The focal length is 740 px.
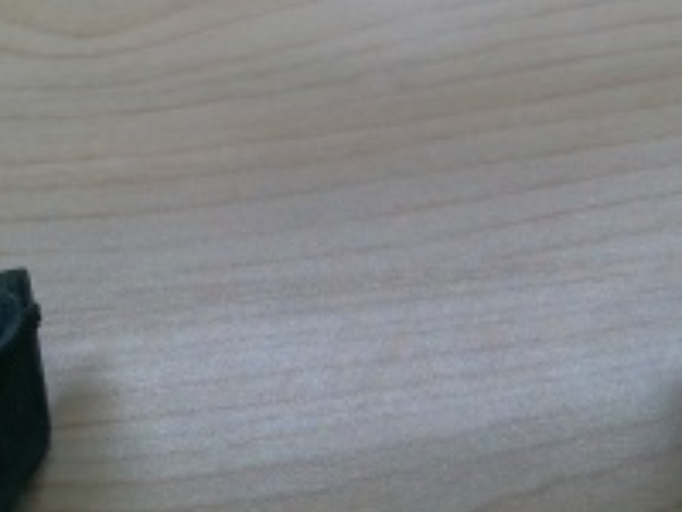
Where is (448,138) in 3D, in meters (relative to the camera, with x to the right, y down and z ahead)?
(0.019, -0.021, 0.131)

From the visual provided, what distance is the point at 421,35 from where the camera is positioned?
0.465 feet

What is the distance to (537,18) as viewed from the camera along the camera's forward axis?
14.3 cm

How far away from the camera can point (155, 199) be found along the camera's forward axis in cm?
12.6

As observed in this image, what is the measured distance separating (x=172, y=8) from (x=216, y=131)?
0.101 feet

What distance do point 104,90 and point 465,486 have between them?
94 millimetres

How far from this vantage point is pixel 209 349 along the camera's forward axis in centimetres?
11.4

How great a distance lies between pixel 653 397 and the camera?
0.11 metres

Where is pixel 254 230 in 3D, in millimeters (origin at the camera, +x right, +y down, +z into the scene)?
(-14, -4, 123)

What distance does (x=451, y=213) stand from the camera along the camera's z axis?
12.5cm

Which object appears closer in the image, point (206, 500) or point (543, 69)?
point (206, 500)

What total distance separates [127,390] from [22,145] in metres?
0.05

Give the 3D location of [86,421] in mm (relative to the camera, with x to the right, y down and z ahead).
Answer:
(-38, 25, 109)

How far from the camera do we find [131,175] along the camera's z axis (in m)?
0.13

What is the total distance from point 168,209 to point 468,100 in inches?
2.23

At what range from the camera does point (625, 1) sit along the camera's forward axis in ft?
0.48

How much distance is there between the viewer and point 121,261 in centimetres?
12.1
